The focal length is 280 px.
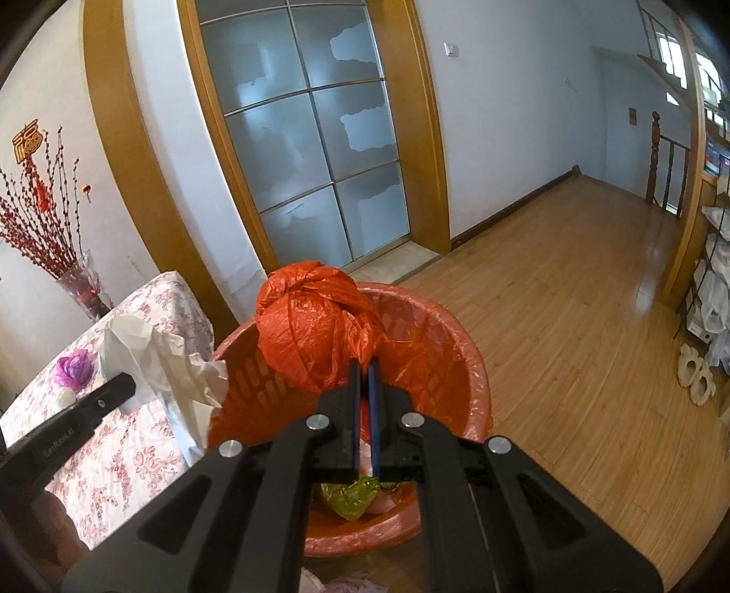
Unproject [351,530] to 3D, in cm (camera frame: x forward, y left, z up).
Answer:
(13.6, 0.8, -15.2)

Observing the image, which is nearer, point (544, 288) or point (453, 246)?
point (544, 288)

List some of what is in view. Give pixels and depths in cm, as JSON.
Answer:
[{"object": "yellow-green wrapper", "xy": [354, 496], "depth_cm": 28.2}, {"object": "white bag", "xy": [154, 361], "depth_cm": 13.8}, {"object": "knotted orange plastic bag", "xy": [310, 329], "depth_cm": 12.3}]

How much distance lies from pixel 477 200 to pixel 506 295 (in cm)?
70.5

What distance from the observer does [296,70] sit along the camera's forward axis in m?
0.957

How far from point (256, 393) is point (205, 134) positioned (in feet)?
2.781

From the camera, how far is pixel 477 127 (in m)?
1.348

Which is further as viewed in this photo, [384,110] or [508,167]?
[508,167]

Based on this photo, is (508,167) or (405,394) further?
(508,167)

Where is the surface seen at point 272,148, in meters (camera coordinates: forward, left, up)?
(1.109, 0.416, 0.685)

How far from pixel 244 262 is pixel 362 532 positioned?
3.330 feet

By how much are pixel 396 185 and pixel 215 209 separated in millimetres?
1091

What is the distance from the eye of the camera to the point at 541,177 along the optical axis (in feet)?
6.604

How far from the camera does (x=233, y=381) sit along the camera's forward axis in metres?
0.286

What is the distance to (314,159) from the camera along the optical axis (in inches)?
49.03

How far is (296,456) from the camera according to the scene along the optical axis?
61 millimetres

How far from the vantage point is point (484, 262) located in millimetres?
1532

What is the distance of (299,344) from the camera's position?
0.396 feet
